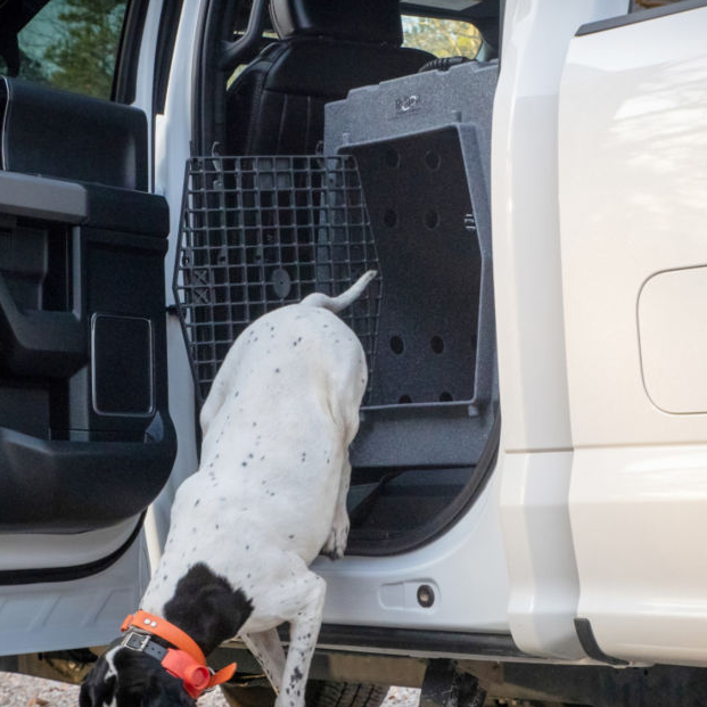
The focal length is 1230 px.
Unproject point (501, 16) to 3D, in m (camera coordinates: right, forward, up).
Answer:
(0.31, 2.55, 0.69)

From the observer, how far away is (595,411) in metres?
2.18

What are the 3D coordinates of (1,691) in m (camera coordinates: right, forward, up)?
(-1.60, 5.59, -1.54)

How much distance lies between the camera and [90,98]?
3156mm

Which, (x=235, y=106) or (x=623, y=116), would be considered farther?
(x=235, y=106)

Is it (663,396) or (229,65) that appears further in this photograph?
(229,65)

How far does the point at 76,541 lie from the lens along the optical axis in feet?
9.84

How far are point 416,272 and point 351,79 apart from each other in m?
0.66

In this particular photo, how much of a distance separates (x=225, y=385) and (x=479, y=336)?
0.67 m

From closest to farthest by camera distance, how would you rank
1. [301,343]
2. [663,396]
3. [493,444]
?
[663,396] < [493,444] < [301,343]

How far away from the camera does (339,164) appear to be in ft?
11.4

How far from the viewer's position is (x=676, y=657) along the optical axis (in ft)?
6.90

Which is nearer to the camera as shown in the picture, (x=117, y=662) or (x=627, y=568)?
(x=627, y=568)

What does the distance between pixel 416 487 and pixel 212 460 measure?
0.67 metres

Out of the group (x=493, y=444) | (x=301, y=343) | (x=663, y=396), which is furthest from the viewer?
(x=301, y=343)

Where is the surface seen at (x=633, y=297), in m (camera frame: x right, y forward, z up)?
(0.49, 2.14, 0.10)

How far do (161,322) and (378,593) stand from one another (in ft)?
3.03

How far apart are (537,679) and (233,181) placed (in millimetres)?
1620

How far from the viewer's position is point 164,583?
2.78m

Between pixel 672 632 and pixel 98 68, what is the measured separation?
2.28 meters

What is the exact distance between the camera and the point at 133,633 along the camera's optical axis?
2.66 meters

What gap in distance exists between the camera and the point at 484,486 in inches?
97.6

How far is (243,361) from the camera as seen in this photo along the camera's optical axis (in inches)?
123
